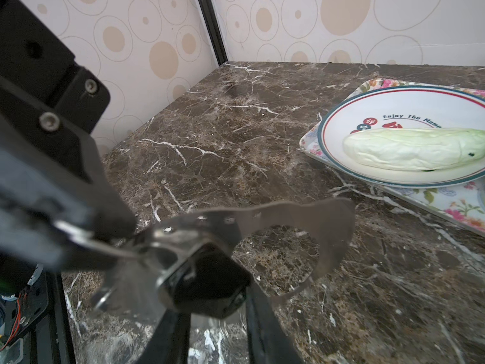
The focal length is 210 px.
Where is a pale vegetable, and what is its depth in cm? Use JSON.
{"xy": [388, 148], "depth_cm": 25.0}
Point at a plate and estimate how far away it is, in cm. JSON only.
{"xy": [403, 106], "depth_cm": 32.8}
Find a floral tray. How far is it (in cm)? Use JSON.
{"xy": [453, 203], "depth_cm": 23.0}
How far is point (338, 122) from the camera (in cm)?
35.0
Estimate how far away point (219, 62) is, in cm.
81.6
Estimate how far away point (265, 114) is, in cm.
46.9
